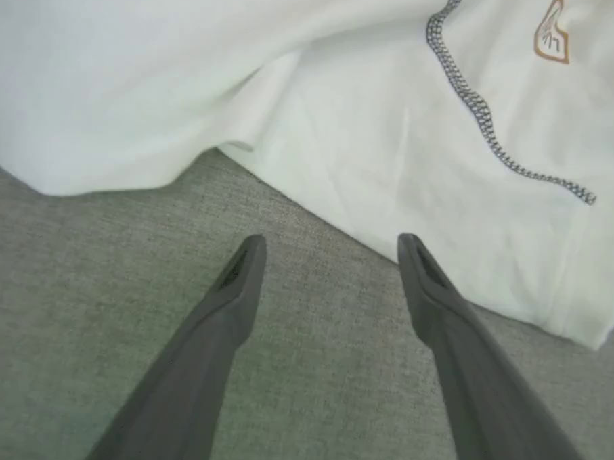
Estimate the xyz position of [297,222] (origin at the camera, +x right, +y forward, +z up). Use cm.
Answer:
(-0.3, 11.7, 0.3)

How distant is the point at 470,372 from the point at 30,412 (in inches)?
4.69

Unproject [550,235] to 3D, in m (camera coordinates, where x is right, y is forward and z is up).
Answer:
(0.095, 0.124, -0.002)

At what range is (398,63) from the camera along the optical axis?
133 millimetres

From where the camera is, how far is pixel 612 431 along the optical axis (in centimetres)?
12.4

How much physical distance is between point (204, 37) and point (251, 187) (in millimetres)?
55

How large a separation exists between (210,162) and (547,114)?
0.149 meters

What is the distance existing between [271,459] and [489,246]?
10.6cm

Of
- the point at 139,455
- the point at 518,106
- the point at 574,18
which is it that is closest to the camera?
the point at 139,455

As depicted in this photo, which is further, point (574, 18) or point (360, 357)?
point (574, 18)

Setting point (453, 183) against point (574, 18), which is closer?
point (453, 183)

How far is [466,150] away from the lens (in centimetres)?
12.6

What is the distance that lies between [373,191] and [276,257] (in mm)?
43

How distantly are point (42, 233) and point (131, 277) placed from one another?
30 millimetres

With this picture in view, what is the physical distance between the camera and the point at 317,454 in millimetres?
107

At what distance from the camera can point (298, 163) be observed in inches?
4.70

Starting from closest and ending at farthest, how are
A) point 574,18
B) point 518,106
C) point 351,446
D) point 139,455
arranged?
point 139,455 → point 351,446 → point 518,106 → point 574,18

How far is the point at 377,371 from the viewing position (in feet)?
0.373

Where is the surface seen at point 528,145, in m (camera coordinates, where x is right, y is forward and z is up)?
(0.096, 0.137, 0.037)

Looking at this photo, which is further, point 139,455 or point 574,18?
point 574,18

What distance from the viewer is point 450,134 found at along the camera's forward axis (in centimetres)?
12.8

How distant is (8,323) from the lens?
0.319ft

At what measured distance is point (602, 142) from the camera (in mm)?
146
